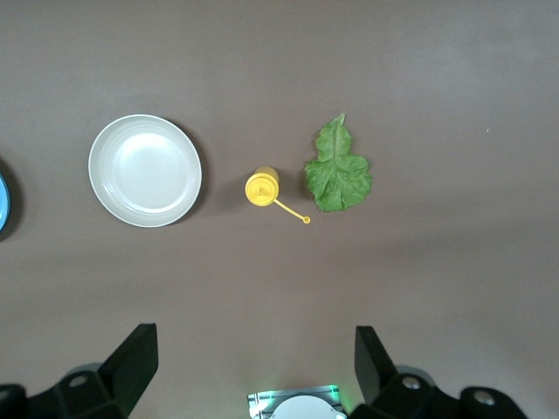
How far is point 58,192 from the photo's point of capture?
2.042 feet

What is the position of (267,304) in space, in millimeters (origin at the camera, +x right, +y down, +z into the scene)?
(-28, 186, 674)

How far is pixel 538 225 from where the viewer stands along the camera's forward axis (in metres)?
0.64

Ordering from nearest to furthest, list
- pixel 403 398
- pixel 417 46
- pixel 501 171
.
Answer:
pixel 403 398 → pixel 417 46 → pixel 501 171

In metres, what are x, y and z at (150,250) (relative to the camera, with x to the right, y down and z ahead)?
(-0.252, 0.077, 0.648)

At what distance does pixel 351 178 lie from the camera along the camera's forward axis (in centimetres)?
60.6

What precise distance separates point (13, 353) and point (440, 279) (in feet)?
2.91

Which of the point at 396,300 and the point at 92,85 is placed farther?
the point at 396,300

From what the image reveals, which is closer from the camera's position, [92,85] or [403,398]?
[403,398]

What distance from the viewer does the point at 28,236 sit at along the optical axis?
2.103 ft

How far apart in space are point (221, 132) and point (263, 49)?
157mm

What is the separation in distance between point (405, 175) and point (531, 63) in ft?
0.92

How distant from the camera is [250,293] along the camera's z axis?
0.67m

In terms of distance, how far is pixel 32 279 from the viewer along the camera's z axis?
26.01 inches

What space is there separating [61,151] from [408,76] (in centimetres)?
62.9

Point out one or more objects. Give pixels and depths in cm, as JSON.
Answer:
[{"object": "lettuce leaf", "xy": [337, 171], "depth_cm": 60.1}, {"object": "mustard bottle", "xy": [262, 187], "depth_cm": 46.8}]

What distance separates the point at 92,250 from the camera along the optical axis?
2.123 feet

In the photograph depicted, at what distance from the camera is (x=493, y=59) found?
22.59 inches
